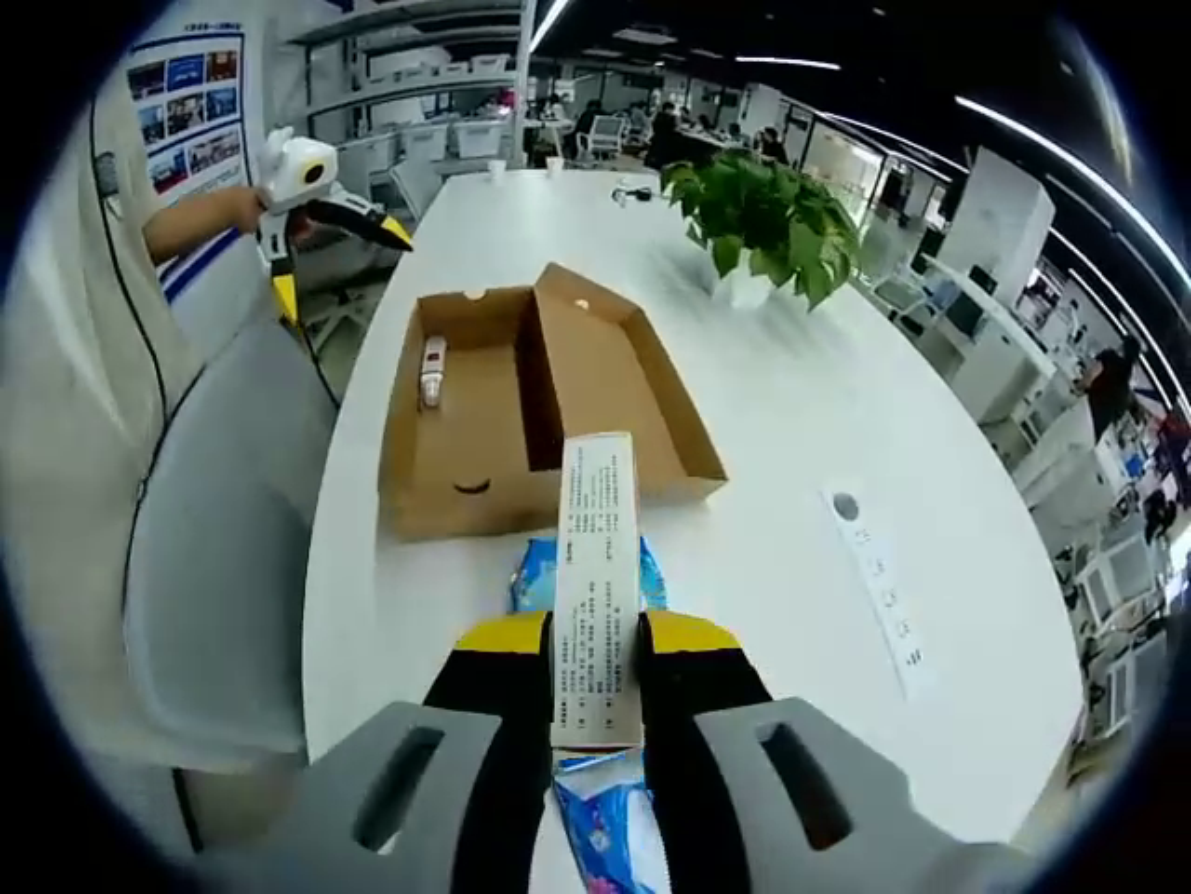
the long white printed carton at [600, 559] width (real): 0.03 metres
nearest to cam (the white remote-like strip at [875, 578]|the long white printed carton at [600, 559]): the long white printed carton
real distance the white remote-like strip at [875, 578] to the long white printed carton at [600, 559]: 0.40 metres
